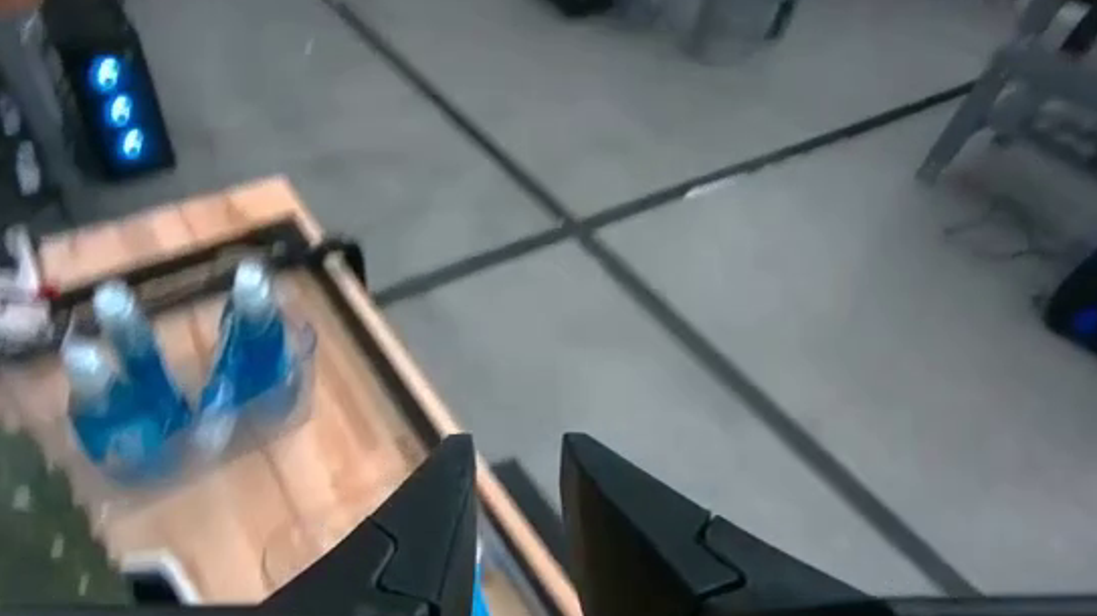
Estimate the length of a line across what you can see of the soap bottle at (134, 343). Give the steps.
Actual size ≈ 14.0 cm
Edges: (103, 283), (177, 426)
Size in pixels = √((177 - 103)² + (426 - 283)²) = 161 px
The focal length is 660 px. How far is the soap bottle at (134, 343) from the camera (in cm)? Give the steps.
Distance from the camera = focal length · actual size / size in pixels = 660 · 14.0 / 161 = 57.4 cm
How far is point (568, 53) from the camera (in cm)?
306.1
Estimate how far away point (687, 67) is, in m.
3.05
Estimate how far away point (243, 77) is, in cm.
272.7
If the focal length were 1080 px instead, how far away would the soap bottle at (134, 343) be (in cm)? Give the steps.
Distance from the camera = focal length · actual size / size in pixels = 1080 · 14.0 / 161 = 93.9 cm
